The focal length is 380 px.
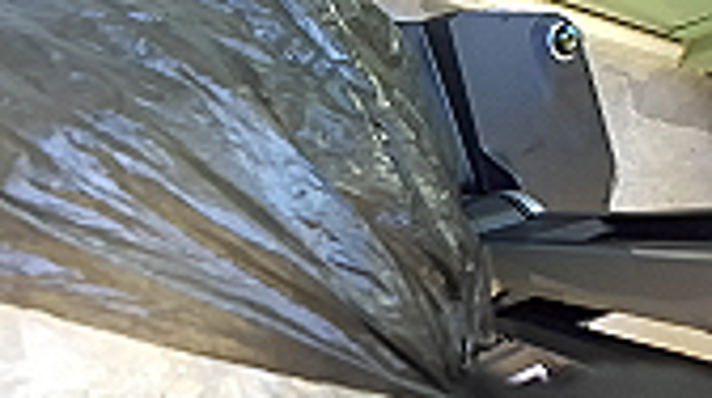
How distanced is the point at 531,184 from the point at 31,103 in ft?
1.69

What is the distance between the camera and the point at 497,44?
20.56 inches

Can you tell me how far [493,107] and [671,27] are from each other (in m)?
1.06

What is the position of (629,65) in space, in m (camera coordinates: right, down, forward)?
(0.799, -0.390, 1.121)

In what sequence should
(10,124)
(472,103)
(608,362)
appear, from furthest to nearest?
1. (472,103)
2. (608,362)
3. (10,124)

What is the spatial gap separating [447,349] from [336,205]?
0.224ft

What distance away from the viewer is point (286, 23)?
16.6cm

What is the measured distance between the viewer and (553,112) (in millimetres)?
539

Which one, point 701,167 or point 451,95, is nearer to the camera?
point 451,95

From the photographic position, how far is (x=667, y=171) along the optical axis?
1171 mm

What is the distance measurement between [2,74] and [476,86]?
47.6cm

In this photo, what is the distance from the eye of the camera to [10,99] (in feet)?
0.45

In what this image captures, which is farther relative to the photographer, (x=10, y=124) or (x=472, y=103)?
(x=472, y=103)

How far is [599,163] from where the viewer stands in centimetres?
55.9

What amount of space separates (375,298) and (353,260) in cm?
1.5

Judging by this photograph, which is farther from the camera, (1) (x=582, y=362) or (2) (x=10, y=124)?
(1) (x=582, y=362)

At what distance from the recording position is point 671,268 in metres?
0.19

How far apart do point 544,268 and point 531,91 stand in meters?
0.37

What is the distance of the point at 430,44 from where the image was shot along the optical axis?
1.732ft

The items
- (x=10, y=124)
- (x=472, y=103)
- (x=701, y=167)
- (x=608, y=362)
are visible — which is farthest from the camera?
(x=701, y=167)

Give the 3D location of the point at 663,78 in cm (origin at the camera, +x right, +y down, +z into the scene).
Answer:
(94.4, -37.1, 117.8)

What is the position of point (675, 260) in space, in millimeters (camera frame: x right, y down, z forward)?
(161, 31, 192)

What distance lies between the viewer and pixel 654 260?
0.654 feet
